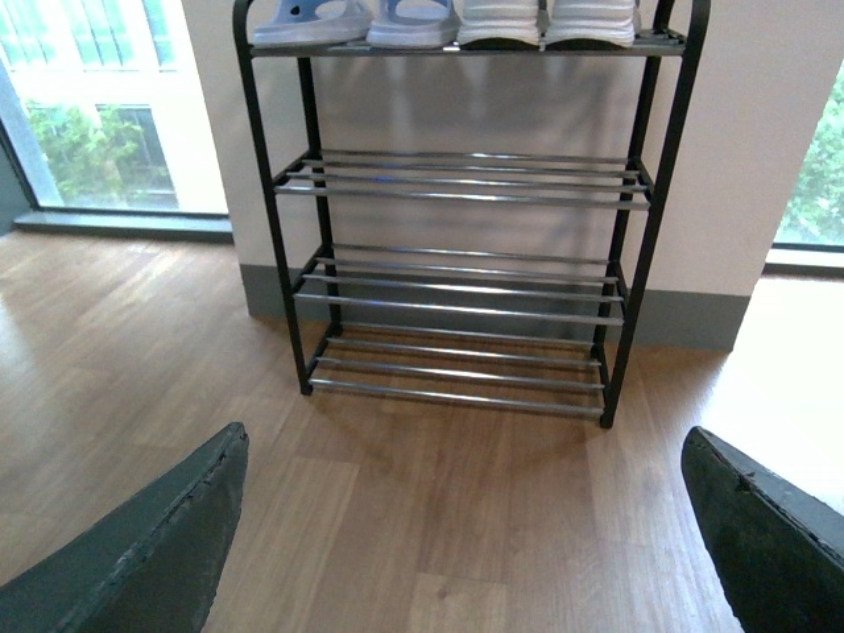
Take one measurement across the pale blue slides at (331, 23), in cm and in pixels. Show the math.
True size ≈ 12.5 cm
Edge pixels: (265, 23), (369, 23)
Size in pixels = 369 − 265 = 104 px
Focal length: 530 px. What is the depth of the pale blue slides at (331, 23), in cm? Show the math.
Depth = focal length × true size ÷ size in pixels = 530 × 12.5 ÷ 104 = 63.7 cm
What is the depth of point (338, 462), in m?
0.81
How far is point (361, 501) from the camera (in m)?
0.75
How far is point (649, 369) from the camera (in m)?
0.98
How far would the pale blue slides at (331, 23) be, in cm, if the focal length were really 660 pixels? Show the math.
Depth = focal length × true size ÷ size in pixels = 660 × 12.5 ÷ 104 = 79.3 cm
